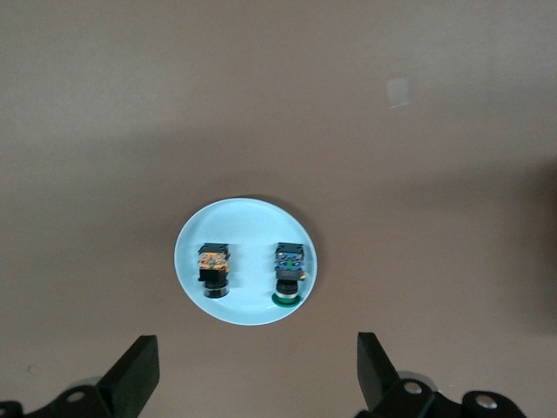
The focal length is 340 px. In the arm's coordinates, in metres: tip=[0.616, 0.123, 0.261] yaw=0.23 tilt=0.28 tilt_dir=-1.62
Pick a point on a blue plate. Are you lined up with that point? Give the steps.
Blue plate: at (252, 225)
Where the gripper would land: (289, 187)
Gap right in the picture: about -0.048 m
Gap up in the picture: about -0.051 m
Picture right, in the arm's axes = (cos(yaw), sin(yaw)) = (cos(0.23), sin(0.23)) = (0.974, 0.228)
Picture up, in the arm's axes = (-sin(yaw), cos(yaw)) = (-0.228, 0.974)
Move = gap right * picture right + gap up * picture up = -0.048 * (0.974, 0.228) + (-0.051) * (-0.228, 0.974) = (-0.035, -0.061) m
Target = tip + move = (0.616, 0.123) + (-0.035, -0.061) = (0.581, 0.062) m
Length of the move = sqrt((-0.035)^2 + (-0.061)^2) = 0.070 m
Lined up (within 0.02 m)? 0.070 >= 0.02, so no
